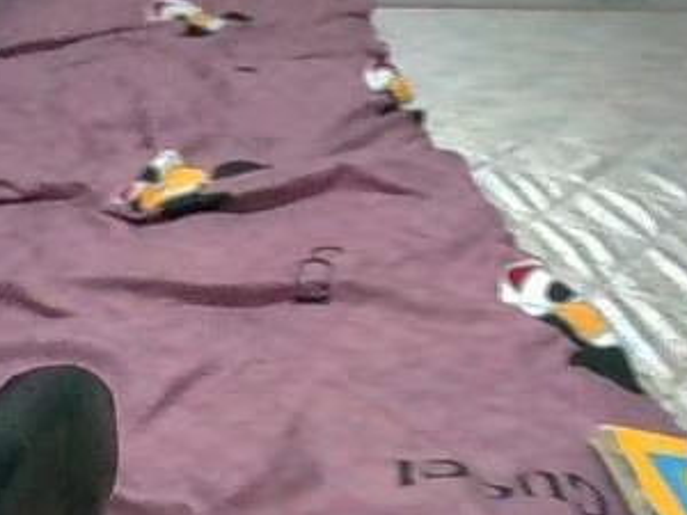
**Distance of pixel (420, 461) from camera < 700 mm? Yes or no?**
Yes

**Distance of pixel (440, 417) from camera < 1000 mm? Yes or no?**
Yes

**Distance of pixel (234, 317) from camera < 240 mm? Yes or no?**
No

**Distance of pixel (626, 239) from camera < 300 mm? Yes or no?**
No

**Distance of pixel (37, 129) from camera < 380 mm? Yes or no?**
No

**Distance of pixel (129, 420) from camera < 300 mm? Yes or no?**
No

**I'm wondering how far pixel (440, 417) is from pixel (129, 420). Answer in mm. Tell me briefly.**
About 154 mm, straight-line.

